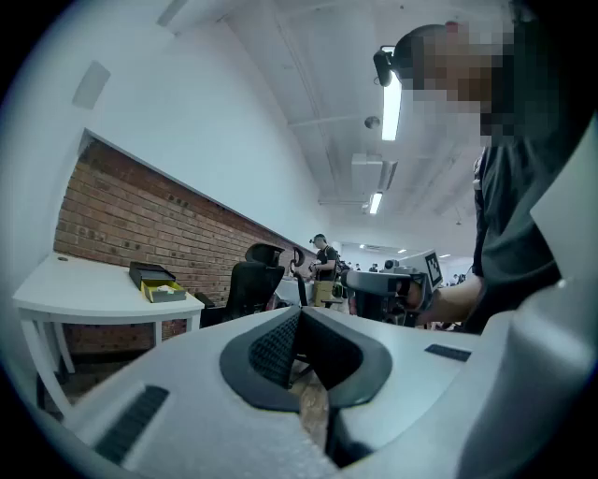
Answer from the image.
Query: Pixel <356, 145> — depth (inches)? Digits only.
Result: 88.9
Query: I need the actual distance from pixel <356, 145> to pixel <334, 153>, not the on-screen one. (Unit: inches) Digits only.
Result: 18.3
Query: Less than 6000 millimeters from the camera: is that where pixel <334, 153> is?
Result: yes
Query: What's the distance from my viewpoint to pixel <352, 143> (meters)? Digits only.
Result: 2.244
